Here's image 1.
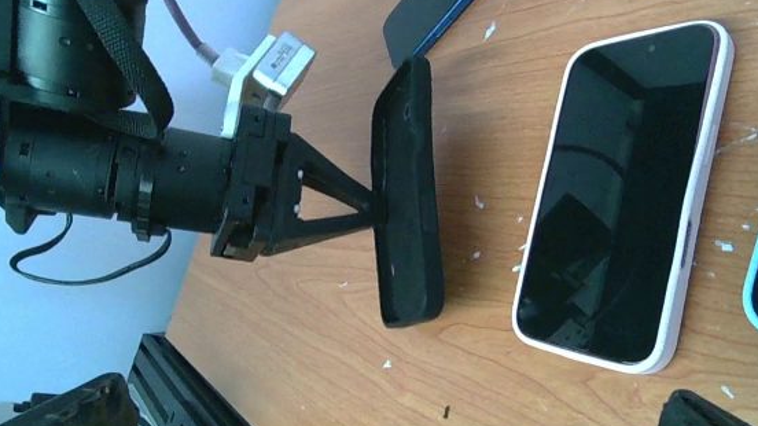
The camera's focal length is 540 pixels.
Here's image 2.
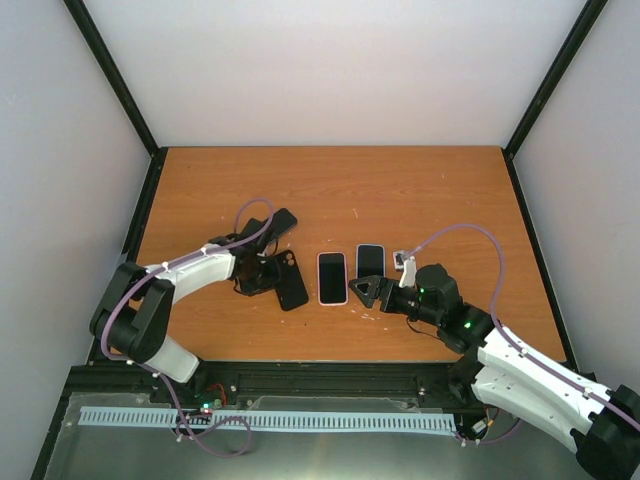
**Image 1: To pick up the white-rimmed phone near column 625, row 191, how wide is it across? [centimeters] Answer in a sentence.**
I'd put it at 7.5 centimeters.

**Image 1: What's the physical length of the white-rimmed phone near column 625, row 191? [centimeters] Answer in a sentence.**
I'd say 15.0 centimeters.

